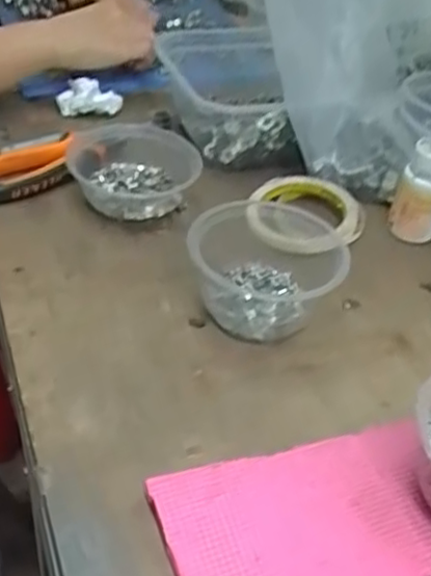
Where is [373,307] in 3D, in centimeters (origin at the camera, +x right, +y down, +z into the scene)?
(12.7, 1.6, 57.0)

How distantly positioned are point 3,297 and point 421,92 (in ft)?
1.52

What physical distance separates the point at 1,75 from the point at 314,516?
1.766ft

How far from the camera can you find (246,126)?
0.67 metres

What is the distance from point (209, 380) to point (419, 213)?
257 millimetres

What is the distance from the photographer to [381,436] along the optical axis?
0.45 m

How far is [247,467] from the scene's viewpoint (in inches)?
16.57

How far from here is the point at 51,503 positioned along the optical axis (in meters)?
0.40

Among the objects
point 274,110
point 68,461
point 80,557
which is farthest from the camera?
point 274,110

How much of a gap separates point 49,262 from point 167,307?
107 mm

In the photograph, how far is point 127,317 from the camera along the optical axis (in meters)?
0.53

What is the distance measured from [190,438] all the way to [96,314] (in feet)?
0.44

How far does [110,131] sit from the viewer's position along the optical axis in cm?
65.9

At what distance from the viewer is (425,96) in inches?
28.62

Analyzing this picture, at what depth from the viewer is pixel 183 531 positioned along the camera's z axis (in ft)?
1.25

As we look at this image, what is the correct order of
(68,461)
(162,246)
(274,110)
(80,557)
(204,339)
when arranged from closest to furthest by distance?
(80,557) → (68,461) → (204,339) → (162,246) → (274,110)

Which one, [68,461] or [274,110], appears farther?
[274,110]

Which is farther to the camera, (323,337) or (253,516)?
(323,337)

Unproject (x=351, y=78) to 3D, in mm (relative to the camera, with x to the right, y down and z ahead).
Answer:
(118, -181, 633)

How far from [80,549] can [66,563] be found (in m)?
0.01

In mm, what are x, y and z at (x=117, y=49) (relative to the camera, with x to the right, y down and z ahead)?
(-108, -262, 797)

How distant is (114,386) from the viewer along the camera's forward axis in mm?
471

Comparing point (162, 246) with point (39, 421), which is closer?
point (39, 421)
